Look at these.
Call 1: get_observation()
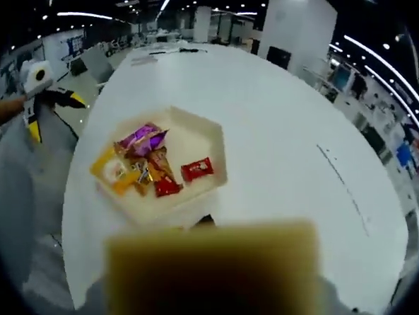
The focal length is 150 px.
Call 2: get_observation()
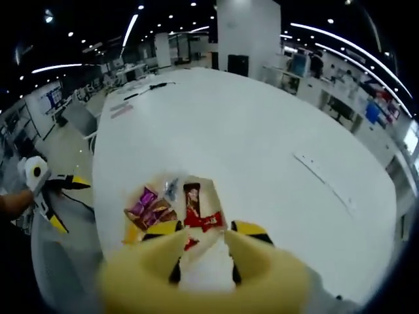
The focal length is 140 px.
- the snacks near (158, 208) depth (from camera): 25 centimetres
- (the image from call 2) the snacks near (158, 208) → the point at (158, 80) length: 127 centimetres
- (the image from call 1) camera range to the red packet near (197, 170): 21 centimetres
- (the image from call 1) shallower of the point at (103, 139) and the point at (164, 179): the point at (164, 179)
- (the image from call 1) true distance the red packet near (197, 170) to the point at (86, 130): 30 centimetres
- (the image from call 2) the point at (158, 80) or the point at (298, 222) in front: the point at (298, 222)
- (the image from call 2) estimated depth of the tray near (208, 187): 28 centimetres
